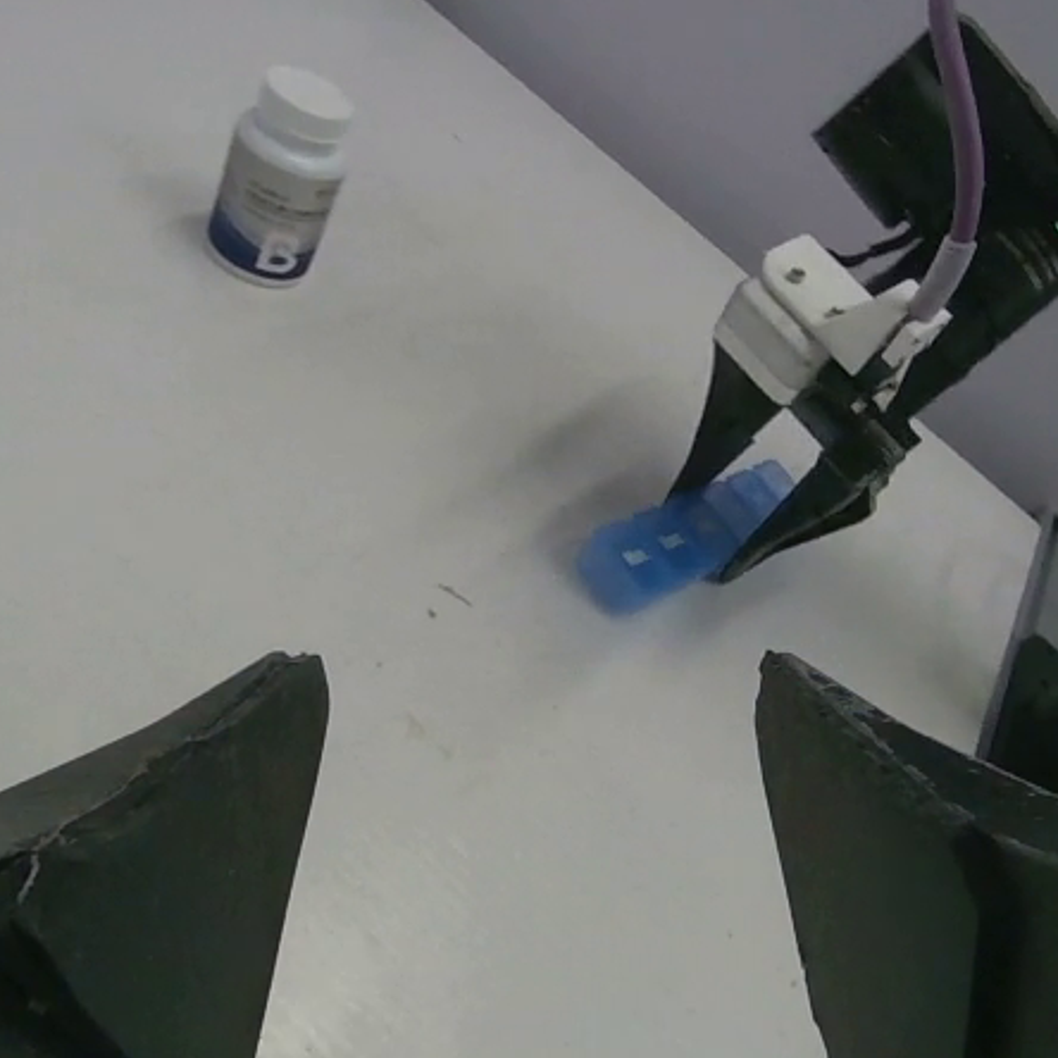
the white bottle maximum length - 3.7 inches
